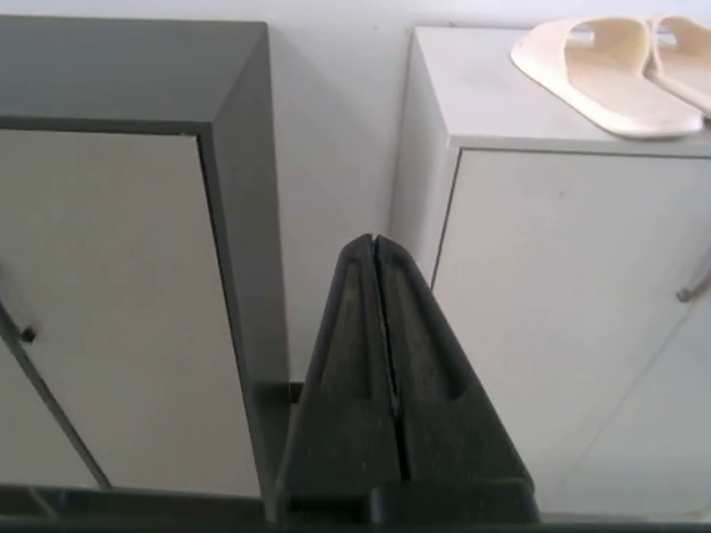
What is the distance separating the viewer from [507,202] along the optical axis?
365mm

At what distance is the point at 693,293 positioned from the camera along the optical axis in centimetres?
41.7

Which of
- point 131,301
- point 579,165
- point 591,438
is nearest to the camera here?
point 579,165

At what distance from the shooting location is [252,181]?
1.621 ft

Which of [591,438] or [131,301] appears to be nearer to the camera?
[131,301]

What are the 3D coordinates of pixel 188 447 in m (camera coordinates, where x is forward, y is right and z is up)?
(0.615, -0.217, -0.236)

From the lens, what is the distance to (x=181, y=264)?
0.421m

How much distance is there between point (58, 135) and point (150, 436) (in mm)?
403

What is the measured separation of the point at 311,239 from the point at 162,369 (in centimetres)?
29.1

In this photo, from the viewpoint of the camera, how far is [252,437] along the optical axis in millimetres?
605

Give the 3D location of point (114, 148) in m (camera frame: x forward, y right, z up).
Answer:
(0.350, -0.178, 0.087)

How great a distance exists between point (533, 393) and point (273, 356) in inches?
13.87

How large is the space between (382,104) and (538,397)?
0.382 m

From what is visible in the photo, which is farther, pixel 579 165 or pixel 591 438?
pixel 591 438

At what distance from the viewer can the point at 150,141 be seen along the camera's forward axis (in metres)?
0.346

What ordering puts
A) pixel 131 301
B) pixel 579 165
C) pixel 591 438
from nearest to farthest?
pixel 579 165 < pixel 131 301 < pixel 591 438

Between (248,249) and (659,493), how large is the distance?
67.6cm

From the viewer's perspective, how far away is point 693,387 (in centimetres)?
52.4

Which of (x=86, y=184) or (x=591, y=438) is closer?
(x=86, y=184)

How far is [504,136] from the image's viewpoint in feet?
1.094

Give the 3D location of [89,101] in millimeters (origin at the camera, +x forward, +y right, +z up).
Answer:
(358, -201, 125)

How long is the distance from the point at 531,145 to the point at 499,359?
0.790 feet

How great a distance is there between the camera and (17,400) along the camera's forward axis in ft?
1.808
